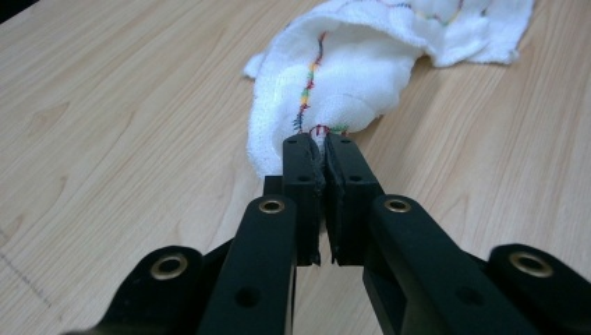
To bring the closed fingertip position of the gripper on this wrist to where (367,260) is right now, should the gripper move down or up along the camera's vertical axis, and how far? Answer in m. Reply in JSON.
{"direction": "down", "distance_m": 0.019}

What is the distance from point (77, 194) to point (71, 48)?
0.572 feet

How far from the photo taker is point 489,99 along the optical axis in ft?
0.658

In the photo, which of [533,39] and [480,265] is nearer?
[480,265]

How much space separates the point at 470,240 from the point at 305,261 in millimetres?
111

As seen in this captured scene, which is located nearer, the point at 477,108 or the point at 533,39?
the point at 477,108

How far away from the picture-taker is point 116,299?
0.053 metres

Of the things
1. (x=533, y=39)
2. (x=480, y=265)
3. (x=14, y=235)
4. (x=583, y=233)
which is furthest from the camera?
(x=533, y=39)

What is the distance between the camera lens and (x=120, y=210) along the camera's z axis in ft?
0.606

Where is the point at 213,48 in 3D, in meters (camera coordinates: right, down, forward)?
(-0.069, -0.103, 0.261)

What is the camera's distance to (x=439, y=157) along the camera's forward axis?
0.181 meters

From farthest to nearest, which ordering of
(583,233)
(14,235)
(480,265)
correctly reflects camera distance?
(14,235), (583,233), (480,265)

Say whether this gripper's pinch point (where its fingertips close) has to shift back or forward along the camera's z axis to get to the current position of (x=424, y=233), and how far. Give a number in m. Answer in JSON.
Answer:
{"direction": "back", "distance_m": 0.046}

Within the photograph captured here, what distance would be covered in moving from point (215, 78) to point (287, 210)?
0.634ft

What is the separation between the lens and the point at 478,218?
159 millimetres

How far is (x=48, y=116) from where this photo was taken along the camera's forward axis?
0.237m

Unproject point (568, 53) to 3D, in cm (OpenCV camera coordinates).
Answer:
(19.6, -8.1, 21.5)

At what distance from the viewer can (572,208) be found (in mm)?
157

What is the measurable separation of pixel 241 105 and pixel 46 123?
15.6 cm

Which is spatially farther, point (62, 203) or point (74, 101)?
point (74, 101)

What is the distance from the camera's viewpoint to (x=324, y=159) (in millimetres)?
109

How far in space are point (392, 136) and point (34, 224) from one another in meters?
0.231

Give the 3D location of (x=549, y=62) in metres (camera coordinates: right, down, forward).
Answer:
(0.182, -0.075, 0.213)

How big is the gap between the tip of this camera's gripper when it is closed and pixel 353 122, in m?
0.063

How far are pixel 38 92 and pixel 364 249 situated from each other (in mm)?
304

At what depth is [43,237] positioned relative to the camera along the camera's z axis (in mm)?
180

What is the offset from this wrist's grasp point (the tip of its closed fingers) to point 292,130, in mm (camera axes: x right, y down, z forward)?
(-12, -23, 26)
